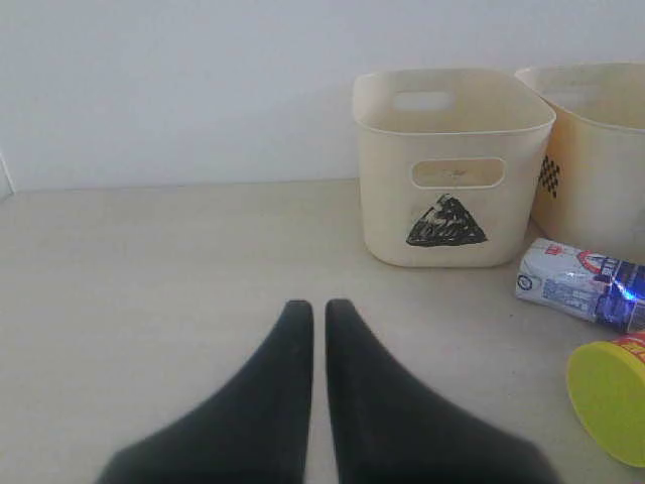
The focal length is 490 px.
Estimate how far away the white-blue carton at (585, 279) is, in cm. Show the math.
Physical span: about 5.2 cm
Opposite edges: (576, 317), (593, 253)
Span in pixels = sqrt((593 - 576)^2 + (317 - 253)^2) = 66 px
Distance = focal length * physical span / span in pixels = 490 * 5.2 / 66 = 38.6 cm
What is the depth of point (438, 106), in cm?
62.9
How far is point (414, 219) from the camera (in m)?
0.441
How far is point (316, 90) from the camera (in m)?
0.622
